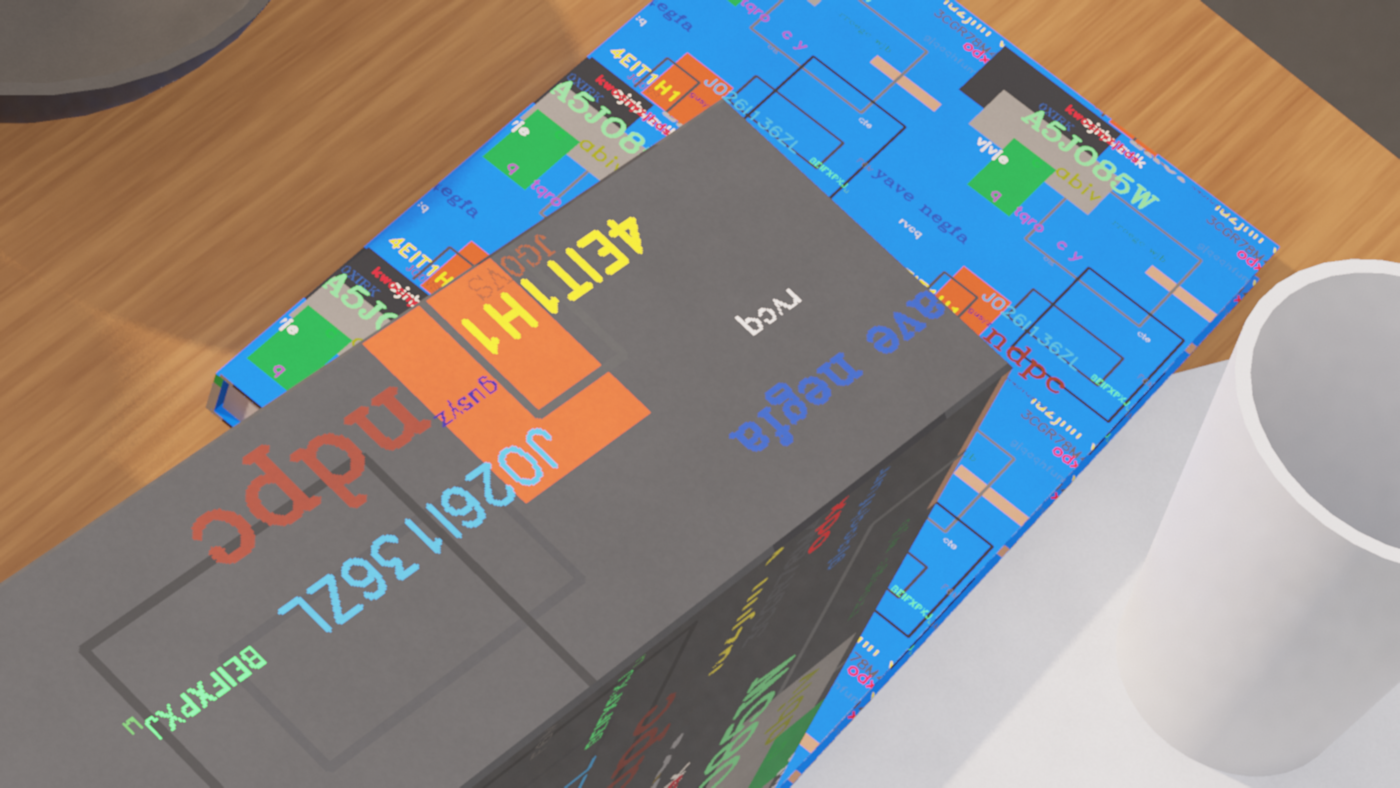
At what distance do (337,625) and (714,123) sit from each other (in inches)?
4.28

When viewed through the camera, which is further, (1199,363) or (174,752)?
(1199,363)

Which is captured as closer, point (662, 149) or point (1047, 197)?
point (662, 149)

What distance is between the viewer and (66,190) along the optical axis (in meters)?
0.834

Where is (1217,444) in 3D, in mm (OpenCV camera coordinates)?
(96, 9, 772)

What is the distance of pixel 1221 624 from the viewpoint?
2.591ft

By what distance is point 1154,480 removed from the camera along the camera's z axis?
2.840 ft

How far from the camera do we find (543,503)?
56.1 cm

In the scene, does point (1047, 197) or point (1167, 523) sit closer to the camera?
point (1167, 523)

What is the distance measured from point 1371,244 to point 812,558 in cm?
36.3

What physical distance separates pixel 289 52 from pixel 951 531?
0.569 feet

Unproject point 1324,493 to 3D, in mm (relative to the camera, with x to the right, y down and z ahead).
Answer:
(125, 20, 832)

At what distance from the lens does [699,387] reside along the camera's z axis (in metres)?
0.580

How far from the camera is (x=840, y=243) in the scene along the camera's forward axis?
60.2cm

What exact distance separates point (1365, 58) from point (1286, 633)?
1562 mm

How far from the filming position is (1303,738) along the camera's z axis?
81.4 cm

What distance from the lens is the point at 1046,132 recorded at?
2.941 feet
